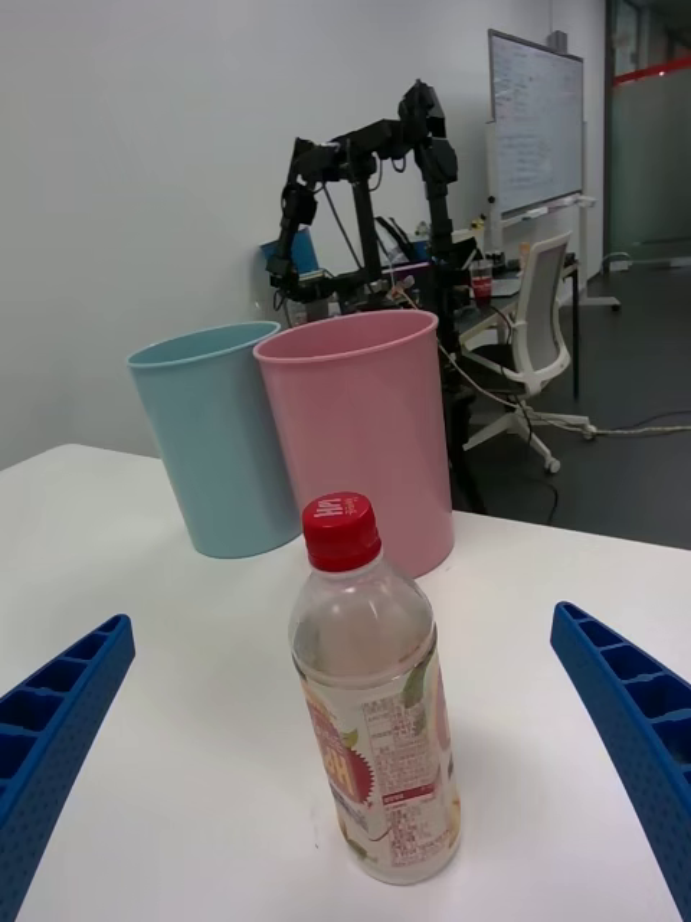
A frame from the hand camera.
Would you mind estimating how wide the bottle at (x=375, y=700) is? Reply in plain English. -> It's about 6.4 centimeters across.
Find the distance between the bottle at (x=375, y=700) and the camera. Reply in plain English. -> It's roughly 23.9 centimeters from the lens.
